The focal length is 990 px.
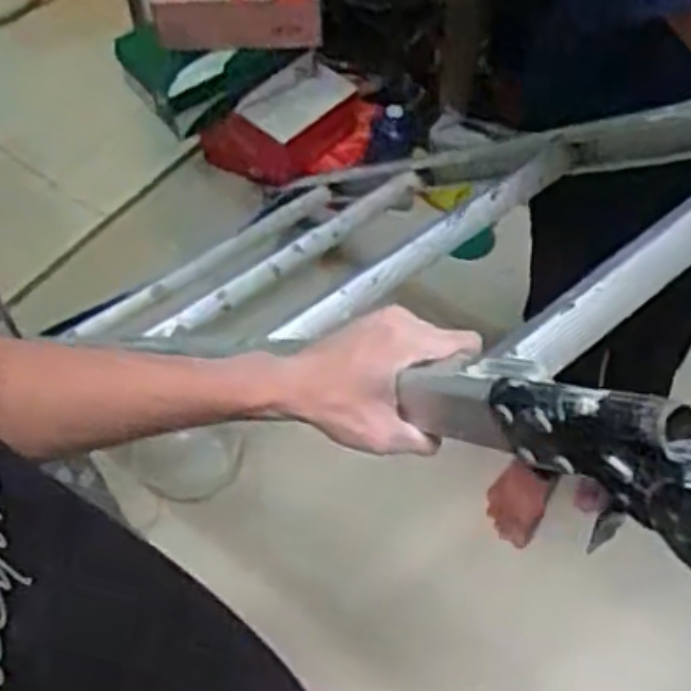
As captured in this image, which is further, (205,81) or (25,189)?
(25,189)

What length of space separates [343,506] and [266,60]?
75.0 cm

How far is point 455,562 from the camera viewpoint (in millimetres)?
1552

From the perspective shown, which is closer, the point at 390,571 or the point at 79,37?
the point at 390,571

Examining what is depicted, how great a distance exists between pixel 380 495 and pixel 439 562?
0.474 feet

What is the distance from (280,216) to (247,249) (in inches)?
3.64

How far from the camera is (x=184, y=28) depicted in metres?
1.681

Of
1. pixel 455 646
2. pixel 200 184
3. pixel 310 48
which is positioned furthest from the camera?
pixel 200 184

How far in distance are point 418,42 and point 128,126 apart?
22.89 inches

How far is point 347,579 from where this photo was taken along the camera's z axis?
1.562 m

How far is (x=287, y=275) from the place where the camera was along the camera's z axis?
1.220 metres

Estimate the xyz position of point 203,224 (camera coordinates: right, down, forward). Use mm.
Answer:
(-265, -227, 1935)

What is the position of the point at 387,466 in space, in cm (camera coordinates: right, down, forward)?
(6.9, 19.7, 160.6)

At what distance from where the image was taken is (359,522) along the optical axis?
159.8 centimetres

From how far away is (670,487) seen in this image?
40.0cm

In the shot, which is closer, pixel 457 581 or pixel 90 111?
pixel 457 581

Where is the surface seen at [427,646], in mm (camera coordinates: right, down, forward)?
(127, 465, 1504)

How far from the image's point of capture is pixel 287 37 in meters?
1.687

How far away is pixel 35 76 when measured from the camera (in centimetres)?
201.8

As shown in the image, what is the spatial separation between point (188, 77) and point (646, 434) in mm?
1366

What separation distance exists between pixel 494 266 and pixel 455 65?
1.177 feet

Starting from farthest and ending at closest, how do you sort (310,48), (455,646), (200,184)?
(200,184)
(310,48)
(455,646)

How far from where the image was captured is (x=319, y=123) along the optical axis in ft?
5.688
